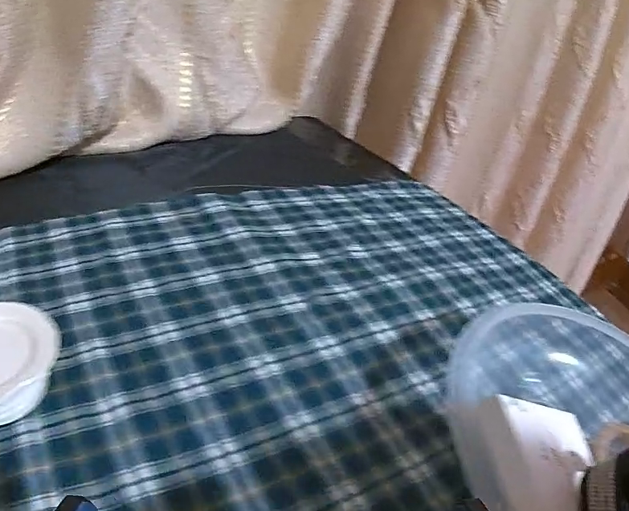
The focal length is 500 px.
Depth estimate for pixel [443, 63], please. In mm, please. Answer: The distance from the camera to pixel [443, 63] is 572 mm.
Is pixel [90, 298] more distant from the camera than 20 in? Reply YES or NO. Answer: NO
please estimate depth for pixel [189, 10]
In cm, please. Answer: The distance from the camera to pixel [189, 10] is 41.2 cm.
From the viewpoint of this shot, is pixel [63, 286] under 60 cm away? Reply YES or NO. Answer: YES
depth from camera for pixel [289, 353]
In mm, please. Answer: Pixel [289, 353] lies at roughly 244 mm from the camera.
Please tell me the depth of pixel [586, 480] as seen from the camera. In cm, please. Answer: Pixel [586, 480] has a depth from the camera of 16.9 cm.
